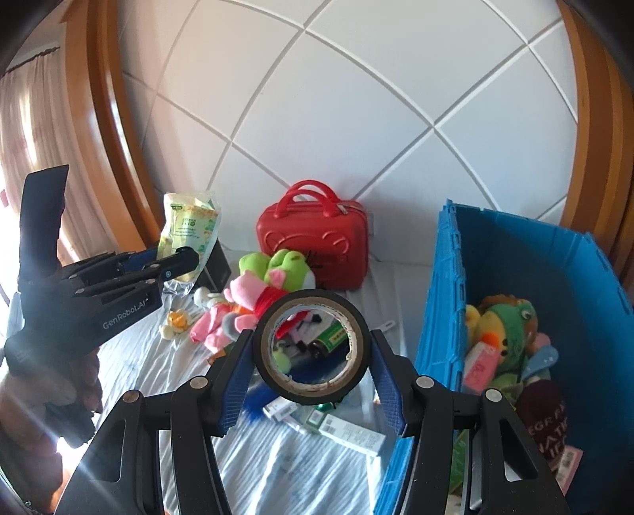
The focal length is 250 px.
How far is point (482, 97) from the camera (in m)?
0.372
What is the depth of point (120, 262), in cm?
15.3
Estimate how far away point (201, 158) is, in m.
0.712
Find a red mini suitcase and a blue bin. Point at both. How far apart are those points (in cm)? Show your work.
Red mini suitcase: at (327, 229), depth: about 56.9 cm
Blue bin: at (487, 252), depth: about 44.1 cm
Offset across the image: about 35.3 cm
Depth offset = 56.9 - 44.1 = 12.8 cm
Straight-line distance = sqrt(offset across the image^2 + depth offset^2) = sqrt(35.3^2 + 12.8^2) = 37.5 cm
